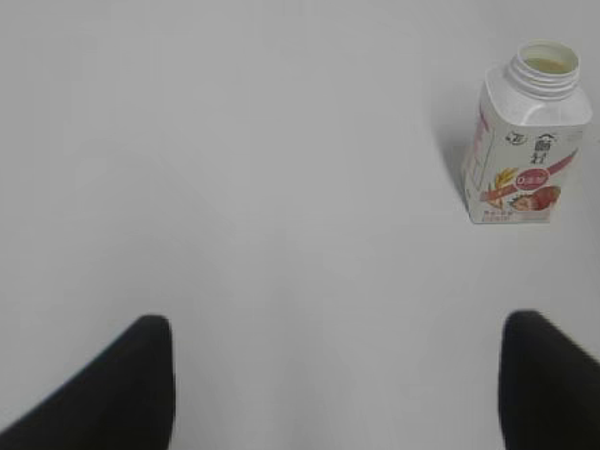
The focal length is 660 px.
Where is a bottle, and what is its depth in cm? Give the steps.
Pixel: (530, 135)
Edge pixels: (476, 123), (580, 149)
Size in the image = sqrt((580 - 476)^2 + (149 - 123)^2) = 107 px
Actual size ≈ 6.0 cm
Distance from the camera = focal length * actual size / size in the image = 660 * 6.0 / 107 = 37.0 cm
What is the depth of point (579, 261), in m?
0.419
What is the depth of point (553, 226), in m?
0.438
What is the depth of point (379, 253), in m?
0.424
